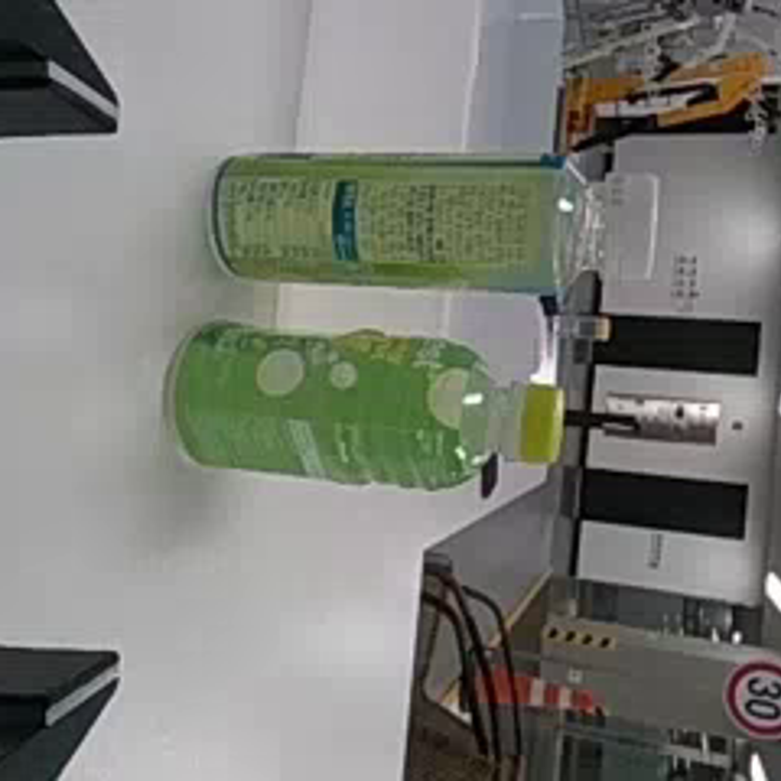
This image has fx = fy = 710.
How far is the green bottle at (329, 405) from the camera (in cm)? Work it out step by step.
Real size ~ 14.4 cm
Edge pixels: (167, 392), (559, 424)
Apparent size = sqrt((559 - 167)**2 + (424 - 392)**2) = 393 px
Depth = focal length * real size / apparent size = 710 * 14.4 / 393 = 26.0 cm
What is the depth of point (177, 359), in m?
0.26
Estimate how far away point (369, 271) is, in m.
0.27
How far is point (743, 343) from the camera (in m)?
6.74
